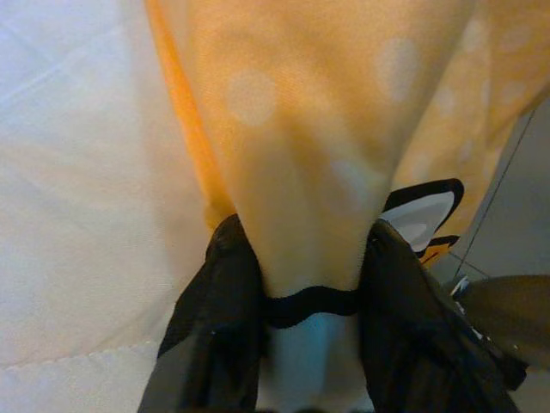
Range to the fabric at 310,173 (metres)? Tell me briefly. About 0.061 meters.
Find the depth of the surface at 320,380. [metres] Tell me briefly. Its depth is about 0.076 meters.
Does the surface at 155,120 appear deeper in the image than the surface at 241,100? Answer yes or no. Yes
Measure the fabric at 310,173 to the surface at 155,120, straight line. [metres] Tell me briefly. Estimated: 0.051 meters.
Give me the depth of the surface at 86,219. [metres] Tell me briefly. 0.089 meters or so.
How far does the camera sit from the surface at 70,118 (metres)? Tell me briefly. Around 0.088 meters.
Tell me the distance between the surface at 183,178 and the surface at 25,359. [metres] Tell me briefly. Just about 0.059 meters.
